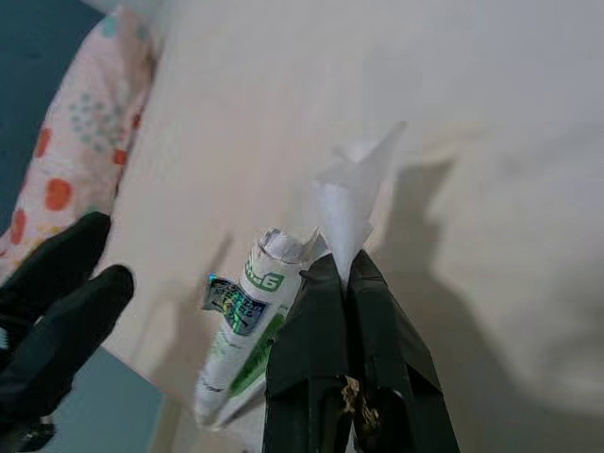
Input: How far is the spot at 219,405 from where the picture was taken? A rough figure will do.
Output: 0.13 m
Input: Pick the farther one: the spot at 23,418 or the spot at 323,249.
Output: the spot at 23,418
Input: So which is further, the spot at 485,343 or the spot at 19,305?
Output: the spot at 19,305
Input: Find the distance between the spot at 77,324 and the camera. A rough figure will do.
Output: 0.16 m
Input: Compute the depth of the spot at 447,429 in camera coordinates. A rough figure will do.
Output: 0.06 m
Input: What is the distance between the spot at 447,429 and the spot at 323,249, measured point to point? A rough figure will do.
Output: 0.05 m
